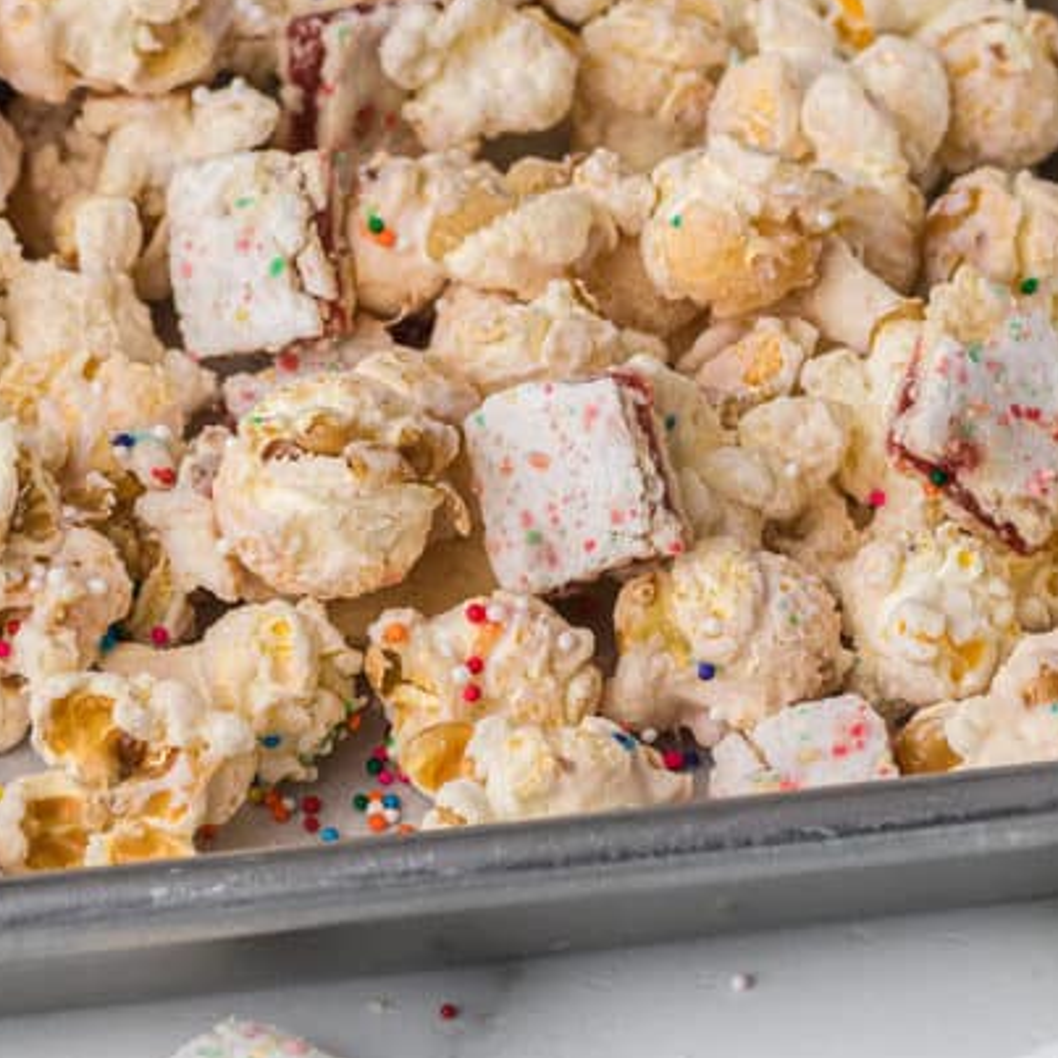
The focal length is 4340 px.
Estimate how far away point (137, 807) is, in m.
0.515
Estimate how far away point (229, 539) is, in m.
0.531
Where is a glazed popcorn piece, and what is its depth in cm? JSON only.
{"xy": [122, 775], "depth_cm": 52.0}
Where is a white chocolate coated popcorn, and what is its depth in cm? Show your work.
Position in the image: (552, 773)
Opposite edges: (434, 796), (686, 775)
Size in the image = sqrt((686 - 434)^2 + (796 - 775)^2) = 253 px
True size: about 3.0 cm
Distance from the camera = focal length * true size / size in the image = 4340 * 3.0 / 253 = 51.5 cm
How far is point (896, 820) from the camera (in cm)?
49.4
